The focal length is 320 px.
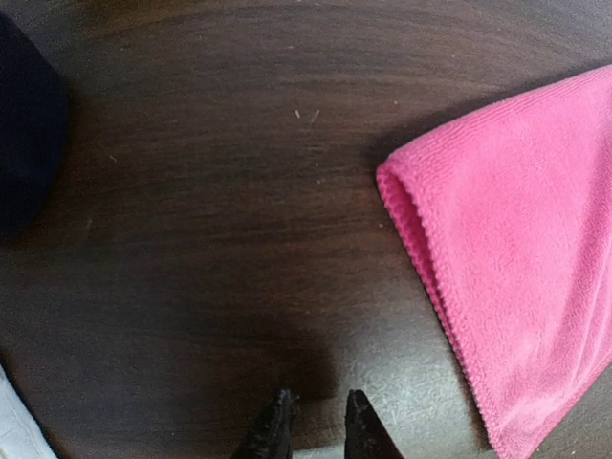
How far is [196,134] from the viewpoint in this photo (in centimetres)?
10.1

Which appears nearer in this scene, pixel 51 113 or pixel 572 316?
pixel 51 113

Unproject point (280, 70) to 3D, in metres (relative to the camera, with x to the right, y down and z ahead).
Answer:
(-0.012, -0.061, 0.106)

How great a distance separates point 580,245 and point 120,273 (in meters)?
0.194

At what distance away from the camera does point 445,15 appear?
116 millimetres

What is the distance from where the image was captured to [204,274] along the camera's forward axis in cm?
10.0

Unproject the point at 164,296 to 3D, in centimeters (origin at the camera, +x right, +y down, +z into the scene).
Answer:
(-5.0, 1.9, 9.8)

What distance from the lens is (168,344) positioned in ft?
0.321

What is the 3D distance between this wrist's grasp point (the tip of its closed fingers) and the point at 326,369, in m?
0.014

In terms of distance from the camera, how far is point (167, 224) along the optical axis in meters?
0.099

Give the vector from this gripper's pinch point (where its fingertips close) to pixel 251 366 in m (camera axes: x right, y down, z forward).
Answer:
(-0.022, -0.010, 0.008)

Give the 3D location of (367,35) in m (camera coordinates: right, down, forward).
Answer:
(0.021, -0.081, 0.110)

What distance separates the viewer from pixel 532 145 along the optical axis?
0.372 feet

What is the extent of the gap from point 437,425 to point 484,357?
3.4cm

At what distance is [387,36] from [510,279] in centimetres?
10.9

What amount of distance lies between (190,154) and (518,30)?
0.172 meters

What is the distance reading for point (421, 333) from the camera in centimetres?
10.9

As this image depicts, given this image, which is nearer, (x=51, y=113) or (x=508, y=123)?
(x=51, y=113)

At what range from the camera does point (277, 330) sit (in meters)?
0.103

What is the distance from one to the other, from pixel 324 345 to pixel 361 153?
0.219 ft

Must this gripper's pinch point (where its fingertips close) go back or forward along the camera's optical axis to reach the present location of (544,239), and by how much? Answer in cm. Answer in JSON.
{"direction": "forward", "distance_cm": 2.0}

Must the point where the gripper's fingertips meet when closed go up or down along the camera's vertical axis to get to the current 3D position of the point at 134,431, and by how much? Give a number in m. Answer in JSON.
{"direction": "down", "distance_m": 0.020}

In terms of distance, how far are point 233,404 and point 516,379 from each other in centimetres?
11.4

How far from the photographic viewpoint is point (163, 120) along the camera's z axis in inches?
3.93
